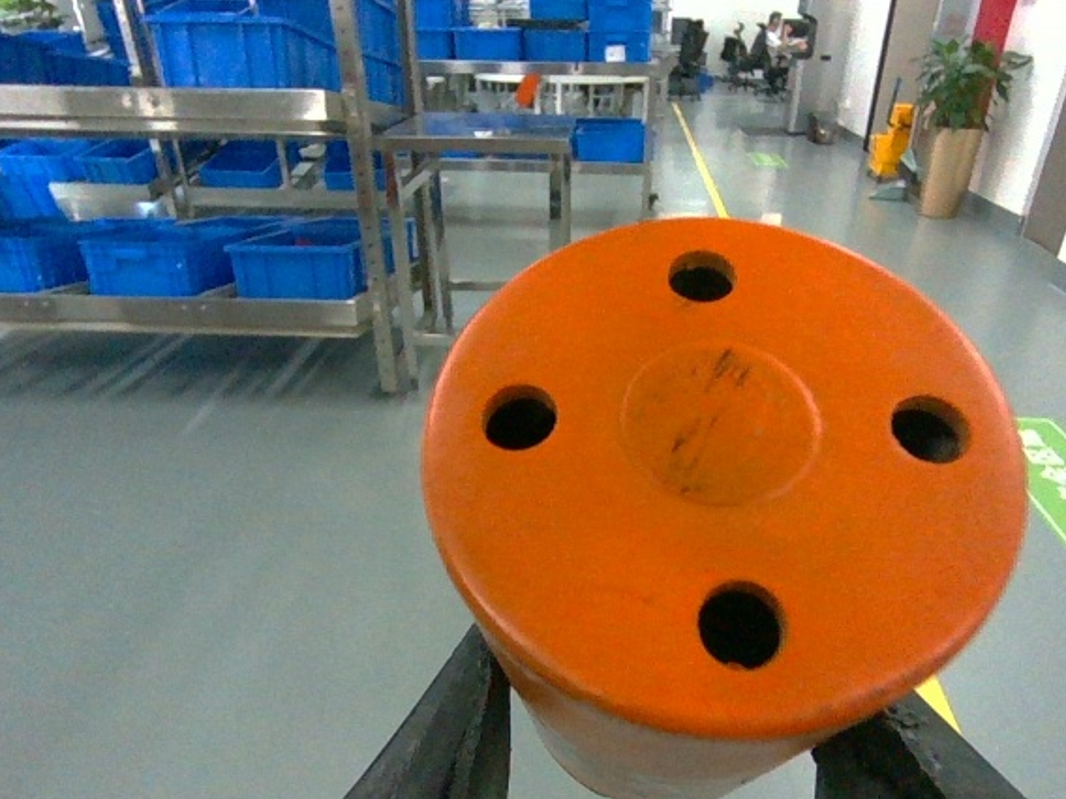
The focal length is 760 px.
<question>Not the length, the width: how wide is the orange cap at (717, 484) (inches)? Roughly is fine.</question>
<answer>2 in</answer>
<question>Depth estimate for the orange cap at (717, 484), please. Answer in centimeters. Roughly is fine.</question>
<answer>7 cm</answer>
